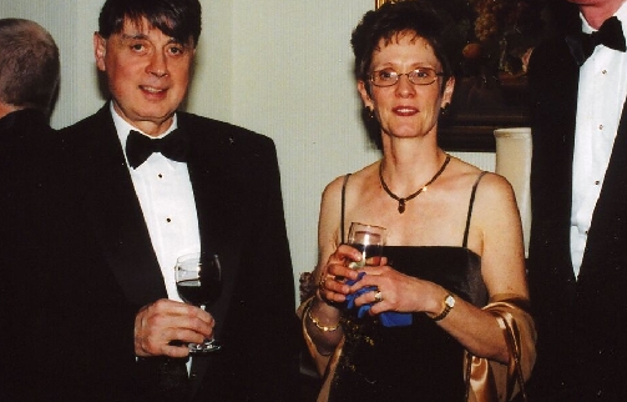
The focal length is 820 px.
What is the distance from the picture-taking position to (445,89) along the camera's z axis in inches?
84.2

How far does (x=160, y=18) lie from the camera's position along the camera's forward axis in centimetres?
196

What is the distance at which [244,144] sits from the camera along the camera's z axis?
6.99 feet

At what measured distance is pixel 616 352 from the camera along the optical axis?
174 centimetres

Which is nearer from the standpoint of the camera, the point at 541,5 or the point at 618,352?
the point at 618,352

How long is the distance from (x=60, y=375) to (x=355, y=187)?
862 mm

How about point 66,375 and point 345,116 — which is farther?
point 345,116

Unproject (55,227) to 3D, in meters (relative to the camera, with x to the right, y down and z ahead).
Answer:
(-0.58, 0.06, 1.93)

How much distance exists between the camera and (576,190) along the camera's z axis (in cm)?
185

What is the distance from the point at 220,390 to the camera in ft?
6.54

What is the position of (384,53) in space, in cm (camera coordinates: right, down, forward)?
(18, -38, 211)

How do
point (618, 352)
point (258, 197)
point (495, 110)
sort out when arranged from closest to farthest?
1. point (618, 352)
2. point (258, 197)
3. point (495, 110)

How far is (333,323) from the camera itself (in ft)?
6.90

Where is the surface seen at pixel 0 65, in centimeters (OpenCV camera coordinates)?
(-98, -43, 266)

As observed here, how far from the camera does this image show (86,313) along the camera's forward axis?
1.88 m

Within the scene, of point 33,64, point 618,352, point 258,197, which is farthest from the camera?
point 33,64

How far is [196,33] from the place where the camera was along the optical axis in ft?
6.70

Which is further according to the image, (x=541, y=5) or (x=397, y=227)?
(x=541, y=5)

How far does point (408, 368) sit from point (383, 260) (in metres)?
0.41

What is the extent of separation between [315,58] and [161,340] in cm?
215

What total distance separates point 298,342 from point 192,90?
1761mm

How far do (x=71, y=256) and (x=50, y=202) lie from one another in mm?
143

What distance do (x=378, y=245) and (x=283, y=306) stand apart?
471mm
